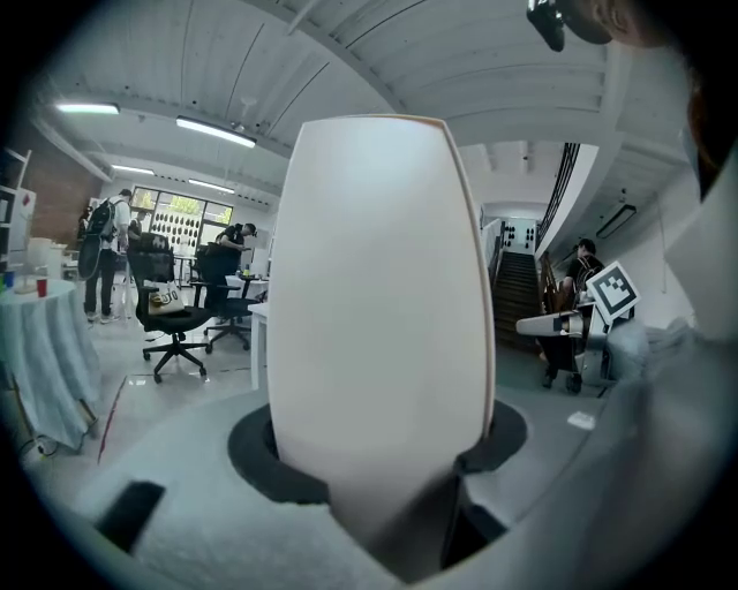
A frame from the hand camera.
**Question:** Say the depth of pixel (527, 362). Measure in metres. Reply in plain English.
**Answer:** Maybe 2.00m.

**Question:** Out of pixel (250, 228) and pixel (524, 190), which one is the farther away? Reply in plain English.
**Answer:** Pixel (524, 190), it's more distant.

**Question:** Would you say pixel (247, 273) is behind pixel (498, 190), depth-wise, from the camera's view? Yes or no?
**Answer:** no

